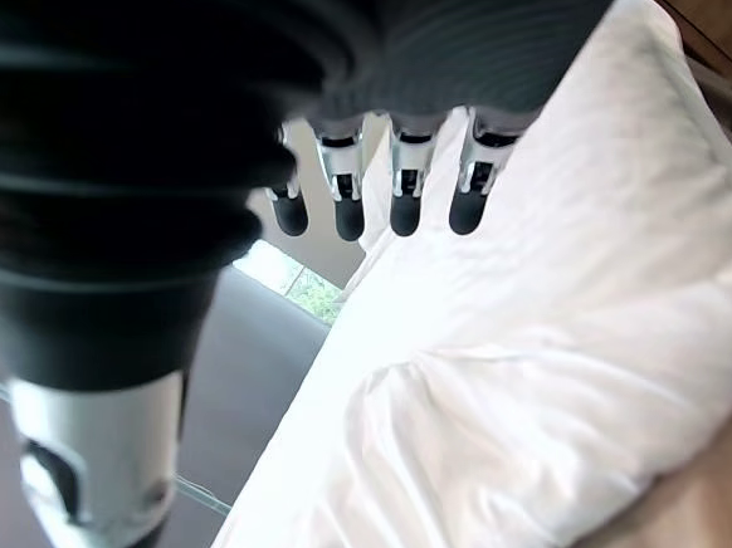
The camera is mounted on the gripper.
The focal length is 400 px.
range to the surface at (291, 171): 7.2 centimeters
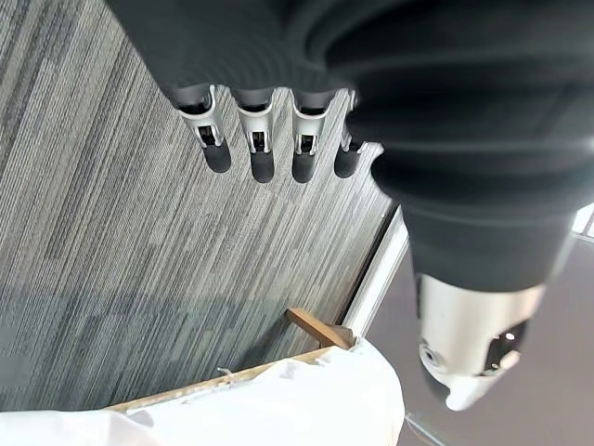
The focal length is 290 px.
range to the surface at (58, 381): 62.9 centimeters
